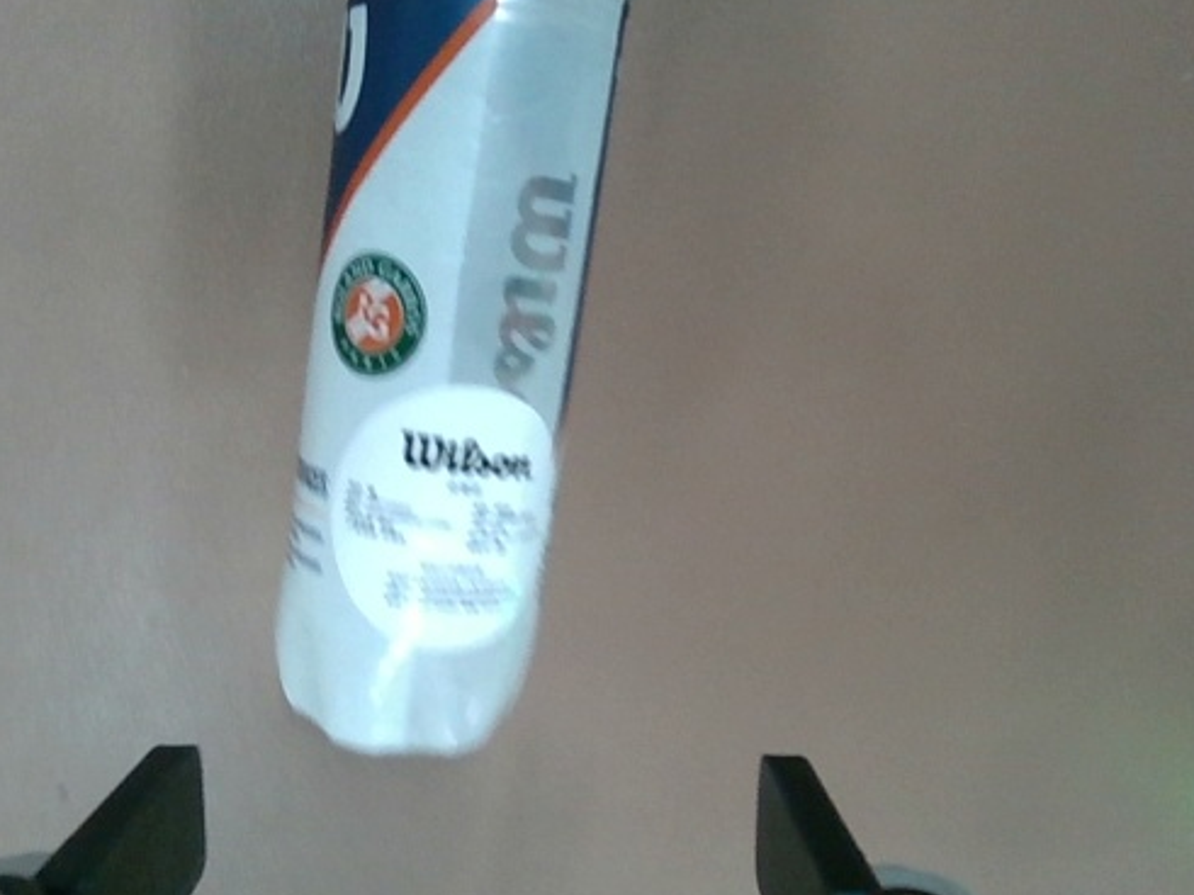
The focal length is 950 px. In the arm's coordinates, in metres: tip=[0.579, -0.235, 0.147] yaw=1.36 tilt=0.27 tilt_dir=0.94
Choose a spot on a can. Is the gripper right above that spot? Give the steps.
Can: at (482, 18)
Going straight down, the gripper lands at: (422, 630)
Gap right in the picture ≈ 0.020 m
Gap up in the picture ≈ 0.151 m
Picture right, in the arm's axes = (cos(yaw), sin(yaw)) = (cos(1.36), sin(1.36)) = (0.209, 0.978)
Picture up, in the arm's axes = (-sin(yaw), cos(yaw)) = (-0.978, 0.209)
Move = gap right × picture right + gap up × picture up = 0.020 × (0.209, 0.978) + 0.151 × (-0.978, 0.209) = (-0.143, 0.051) m
New position = tip + move = (0.579, -0.235) + (-0.143, 0.051) = (0.436, -0.184) m
Length of the move = √((-0.143)² + 0.051²) = 0.152 m
Lined up (within 0.02 m)? 0.152 ≥ 0.02, so no
